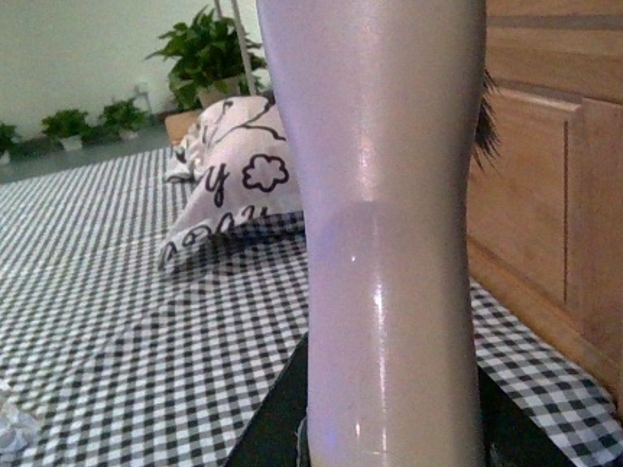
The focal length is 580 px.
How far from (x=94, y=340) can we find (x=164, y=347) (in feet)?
0.376

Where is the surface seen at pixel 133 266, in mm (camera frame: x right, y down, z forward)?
(-300, 56, 980)

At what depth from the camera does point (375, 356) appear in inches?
2.83

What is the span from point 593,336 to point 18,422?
0.578 metres

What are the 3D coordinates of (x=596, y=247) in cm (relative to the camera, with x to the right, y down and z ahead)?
(25.2, 1.3, 50.1)

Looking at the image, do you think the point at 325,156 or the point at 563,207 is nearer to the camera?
the point at 325,156

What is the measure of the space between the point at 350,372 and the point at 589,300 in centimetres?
52.1

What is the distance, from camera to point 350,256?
0.253ft

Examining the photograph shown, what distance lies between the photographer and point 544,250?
0.578 meters

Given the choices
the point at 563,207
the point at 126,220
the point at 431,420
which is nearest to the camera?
the point at 431,420

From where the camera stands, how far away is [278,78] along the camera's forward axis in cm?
9.3

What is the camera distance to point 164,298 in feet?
2.800

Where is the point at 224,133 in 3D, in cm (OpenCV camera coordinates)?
(-15.4, -17.8, 103.0)

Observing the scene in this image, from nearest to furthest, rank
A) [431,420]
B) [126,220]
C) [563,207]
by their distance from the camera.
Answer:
[431,420] < [563,207] < [126,220]

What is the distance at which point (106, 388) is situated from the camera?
2.162ft

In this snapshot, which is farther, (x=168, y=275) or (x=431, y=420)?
(x=168, y=275)

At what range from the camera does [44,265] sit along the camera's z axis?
1.058 m

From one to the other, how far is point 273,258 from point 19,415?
42.9cm

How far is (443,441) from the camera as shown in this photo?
6.9 cm

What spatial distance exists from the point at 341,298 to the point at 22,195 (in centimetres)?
164.2

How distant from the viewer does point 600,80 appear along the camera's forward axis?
0.454 meters

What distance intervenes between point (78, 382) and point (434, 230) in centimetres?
69.3

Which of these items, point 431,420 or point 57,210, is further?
point 57,210
